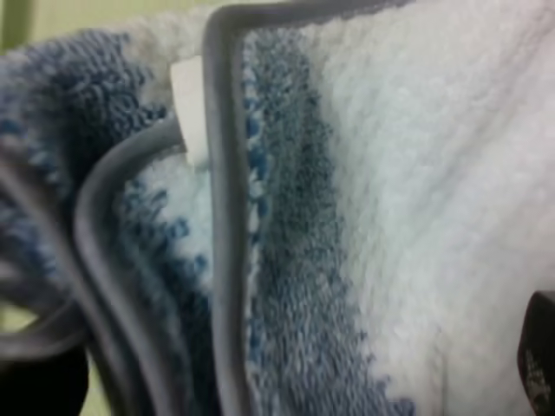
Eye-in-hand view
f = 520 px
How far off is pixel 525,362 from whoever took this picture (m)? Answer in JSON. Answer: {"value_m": 0.095}
